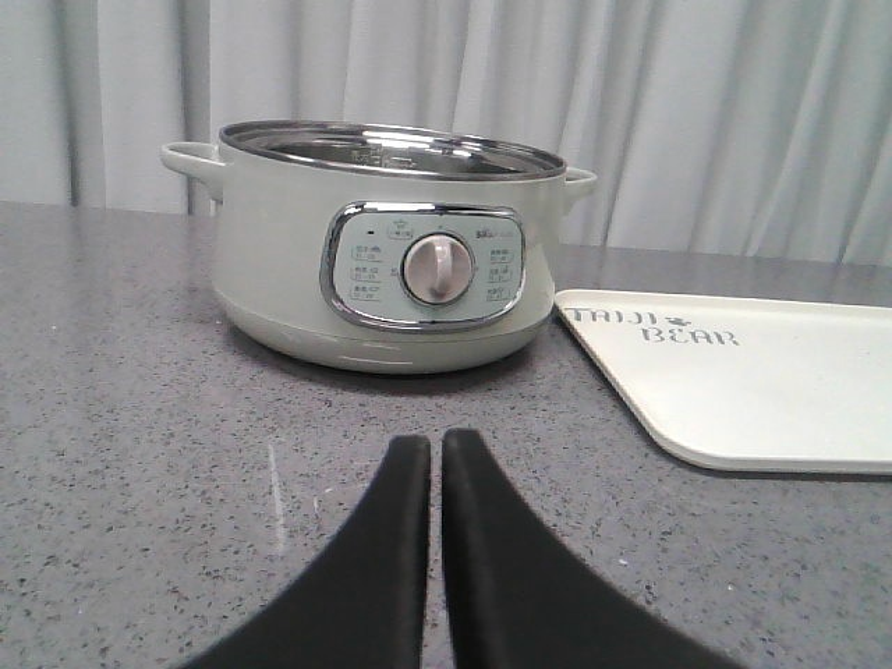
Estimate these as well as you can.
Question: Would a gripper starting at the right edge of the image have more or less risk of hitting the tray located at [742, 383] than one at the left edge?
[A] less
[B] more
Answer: [B]

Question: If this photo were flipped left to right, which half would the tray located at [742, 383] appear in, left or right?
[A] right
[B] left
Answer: [B]

